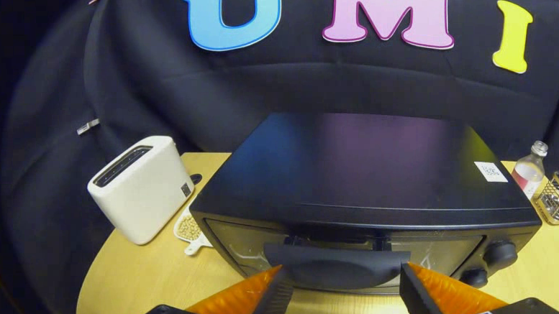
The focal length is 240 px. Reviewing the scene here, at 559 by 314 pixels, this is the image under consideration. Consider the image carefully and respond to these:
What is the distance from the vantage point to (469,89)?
0.50 m

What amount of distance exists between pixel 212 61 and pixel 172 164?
382 millimetres

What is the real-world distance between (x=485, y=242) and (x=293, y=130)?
0.25 m

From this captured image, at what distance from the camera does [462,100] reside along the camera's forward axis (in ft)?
1.72

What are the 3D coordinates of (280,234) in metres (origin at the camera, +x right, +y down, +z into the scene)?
(-0.001, 0.068, 0.172)

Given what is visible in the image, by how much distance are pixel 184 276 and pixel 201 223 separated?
0.21 meters

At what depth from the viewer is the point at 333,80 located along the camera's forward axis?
60.1 centimetres

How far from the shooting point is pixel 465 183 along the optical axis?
0.16 metres

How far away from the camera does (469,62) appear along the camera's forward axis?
1.503 ft

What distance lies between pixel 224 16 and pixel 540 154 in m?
0.84

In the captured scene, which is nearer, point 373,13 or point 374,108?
point 373,13

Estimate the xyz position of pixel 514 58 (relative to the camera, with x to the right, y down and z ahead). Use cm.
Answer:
(68.0, -39.6, 38.5)

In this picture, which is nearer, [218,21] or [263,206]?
[263,206]

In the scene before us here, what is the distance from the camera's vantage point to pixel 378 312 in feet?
0.70

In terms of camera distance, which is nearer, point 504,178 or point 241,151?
point 504,178

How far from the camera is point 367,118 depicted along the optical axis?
299 mm

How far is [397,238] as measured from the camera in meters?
0.14
